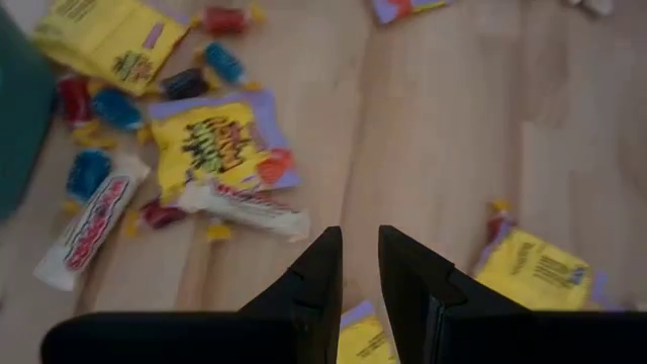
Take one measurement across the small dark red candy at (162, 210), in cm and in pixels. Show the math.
Real size ~ 1.6 cm
Opposite edges: (158, 199), (168, 224)
Apparent size = sqrt((168 - 158)**2 + (224 - 199)**2) = 27 px
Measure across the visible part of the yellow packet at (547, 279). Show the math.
Real size ~ 7.1 cm
Opposite edges: (493, 252), (587, 299)
Apparent size = sqrt((587 - 493)**2 + (299 - 252)**2) = 105 px
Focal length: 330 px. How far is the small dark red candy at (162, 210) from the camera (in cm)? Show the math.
Distance = focal length * real size / apparent size = 330 * 1.6 / 27 = 19.6 cm
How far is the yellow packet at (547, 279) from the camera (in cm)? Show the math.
Distance = focal length * real size / apparent size = 330 * 7.1 / 105 = 22.3 cm
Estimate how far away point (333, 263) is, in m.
0.077
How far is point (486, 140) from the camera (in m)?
0.260
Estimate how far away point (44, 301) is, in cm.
18.5
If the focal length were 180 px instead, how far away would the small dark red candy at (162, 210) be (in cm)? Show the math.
Distance = focal length * real size / apparent size = 180 * 1.6 / 27 = 10.7 cm
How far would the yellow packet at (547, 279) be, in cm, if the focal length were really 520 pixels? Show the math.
Distance = focal length * real size / apparent size = 520 * 7.1 / 105 = 35.2 cm
